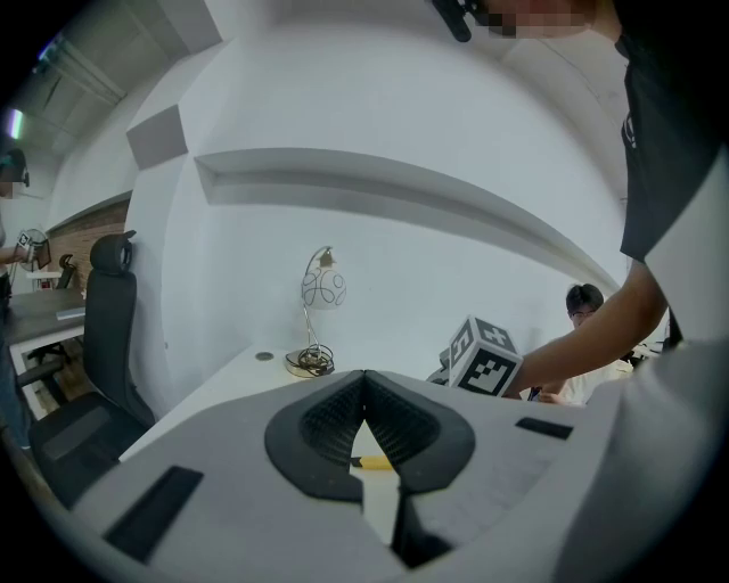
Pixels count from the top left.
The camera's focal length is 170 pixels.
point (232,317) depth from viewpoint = 63.0 cm
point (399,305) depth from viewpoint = 69.9 cm
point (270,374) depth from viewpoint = 48.0 cm
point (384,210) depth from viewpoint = 65.1 cm
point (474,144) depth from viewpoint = 49.5 cm
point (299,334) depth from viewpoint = 67.0 cm
